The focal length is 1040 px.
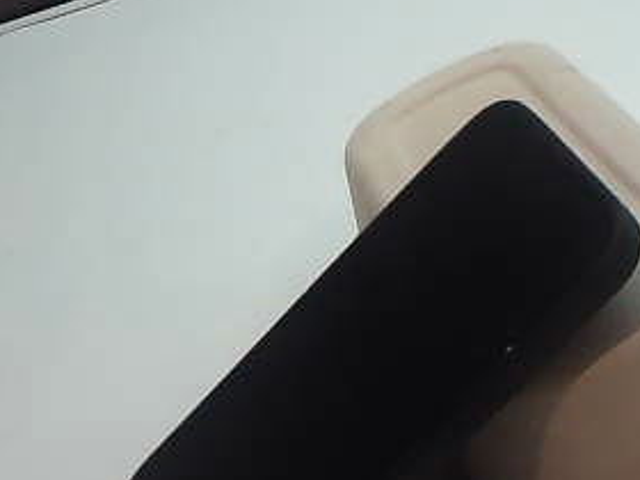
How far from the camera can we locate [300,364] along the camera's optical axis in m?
0.275

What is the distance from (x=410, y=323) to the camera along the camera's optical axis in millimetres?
248

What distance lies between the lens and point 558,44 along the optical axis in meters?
0.430

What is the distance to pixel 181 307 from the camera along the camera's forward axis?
0.404 m

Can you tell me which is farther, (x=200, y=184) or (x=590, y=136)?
(x=200, y=184)

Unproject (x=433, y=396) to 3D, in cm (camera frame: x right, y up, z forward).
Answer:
(2.5, -3.5, 23.5)

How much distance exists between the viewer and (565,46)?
42.6cm

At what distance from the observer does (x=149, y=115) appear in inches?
21.32

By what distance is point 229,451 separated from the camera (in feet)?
0.921

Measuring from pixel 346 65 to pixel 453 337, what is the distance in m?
0.279

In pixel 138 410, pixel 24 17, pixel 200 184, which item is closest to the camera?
pixel 138 410

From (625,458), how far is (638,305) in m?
0.036

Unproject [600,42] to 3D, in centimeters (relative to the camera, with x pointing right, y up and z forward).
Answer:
(11.5, 8.2, 41.7)

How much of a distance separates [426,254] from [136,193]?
25.4cm

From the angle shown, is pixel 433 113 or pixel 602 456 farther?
pixel 433 113

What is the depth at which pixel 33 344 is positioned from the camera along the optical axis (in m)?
0.428

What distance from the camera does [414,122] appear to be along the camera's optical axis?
336 millimetres

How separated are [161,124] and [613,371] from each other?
1.115 ft

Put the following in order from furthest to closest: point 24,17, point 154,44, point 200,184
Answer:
point 24,17 > point 154,44 > point 200,184

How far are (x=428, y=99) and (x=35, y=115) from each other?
319 millimetres

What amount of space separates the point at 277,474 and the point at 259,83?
0.952 feet

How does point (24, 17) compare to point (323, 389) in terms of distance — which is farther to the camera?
point (24, 17)

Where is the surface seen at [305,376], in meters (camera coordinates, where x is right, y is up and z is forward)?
(-0.003, -0.034, 0.270)
